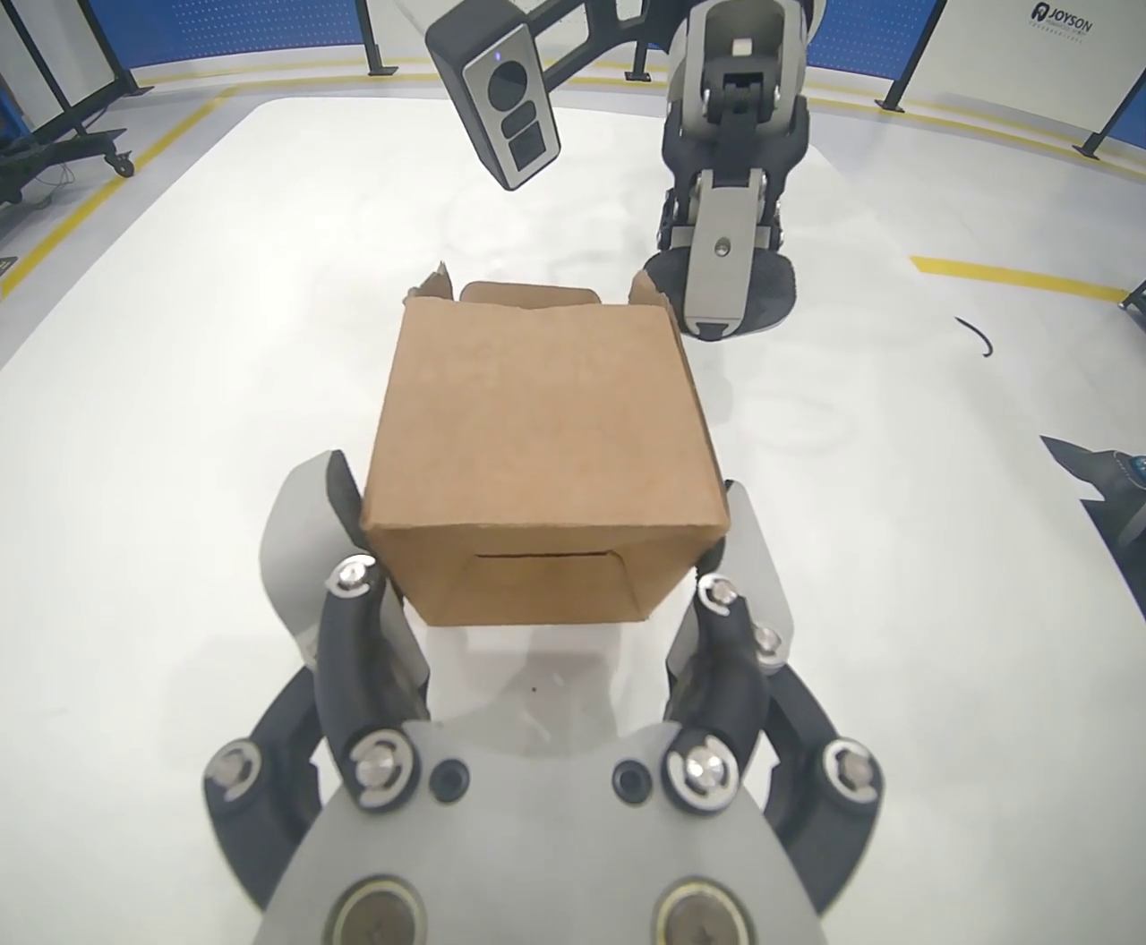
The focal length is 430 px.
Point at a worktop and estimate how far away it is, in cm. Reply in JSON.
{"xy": [179, 376], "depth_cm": 21.4}
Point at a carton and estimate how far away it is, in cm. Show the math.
Location: (537, 419)
Opposite edges: (374, 446), (715, 457)
Size in the image = √((715 − 374)² + (457 − 446)²) = 341 px
Actual size ≈ 8.1 cm
Distance from the camera = focal length × actual size / size in the image = 430 × 8.1 / 341 = 10.2 cm
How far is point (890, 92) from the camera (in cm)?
222.3
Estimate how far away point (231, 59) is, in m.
2.197
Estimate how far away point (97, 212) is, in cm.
147.1
